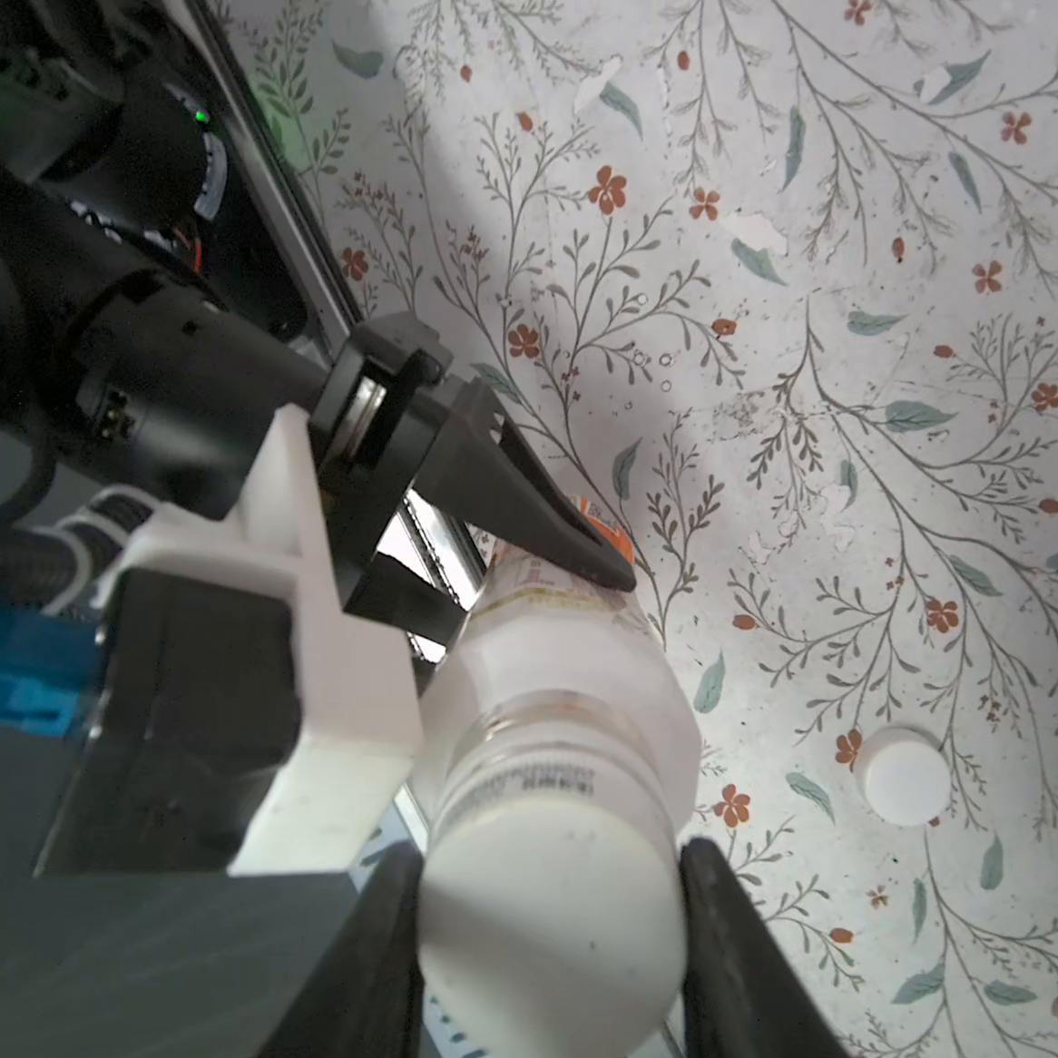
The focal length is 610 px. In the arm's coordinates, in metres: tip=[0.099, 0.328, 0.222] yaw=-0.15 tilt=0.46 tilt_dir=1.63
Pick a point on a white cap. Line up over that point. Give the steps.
White cap: pixel (538, 905)
Going straight down, the gripper lands at: (555, 881)
Gap right in the image: about -0.002 m
Gap up in the image: about 0.002 m
Image right, in the arm's axes = (cos(yaw), sin(yaw)) = (cos(-0.15), sin(-0.15)) = (0.989, -0.149)
Image up, in the arm's axes = (-sin(yaw), cos(yaw)) = (0.149, 0.989)
Move = gap right * image right + gap up * image up = -0.002 * (0.989, -0.149) + 0.002 * (0.149, 0.989) = (-0.002, 0.002) m
New position = tip + move = (0.099, 0.328) + (-0.002, 0.002) = (0.097, 0.330) m
Length of the move = sqrt((-0.002)^2 + 0.002^2) = 0.003 m
Lined up to begin with (within 0.02 m)? 0.003 < 0.02, so yes
